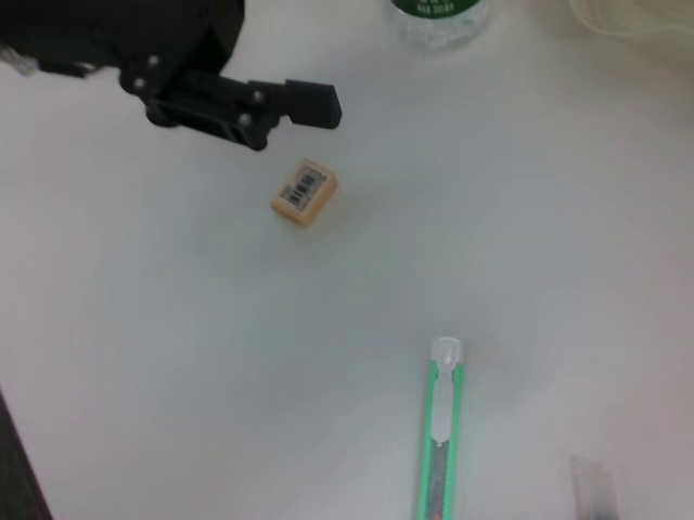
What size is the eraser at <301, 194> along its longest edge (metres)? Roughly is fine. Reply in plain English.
The overall length of the eraser at <301, 194> works out to 0.03 m.
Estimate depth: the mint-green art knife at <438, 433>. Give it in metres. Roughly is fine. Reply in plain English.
The camera's distance to the mint-green art knife at <438, 433> comes out to 0.29 m.
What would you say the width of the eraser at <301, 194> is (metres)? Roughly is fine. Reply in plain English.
The width of the eraser at <301, 194> is 0.02 m.
